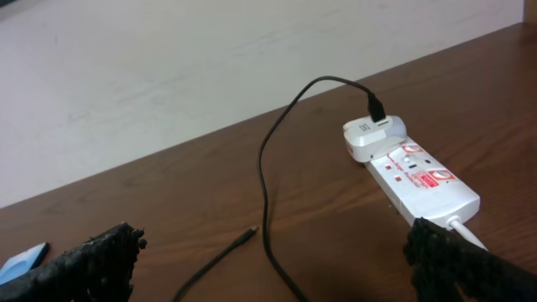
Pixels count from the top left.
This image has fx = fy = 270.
How much is the width of the white plug at 373,138?
[A] 192 mm
[B] 116 mm
[C] 70 mm
[C] 70 mm
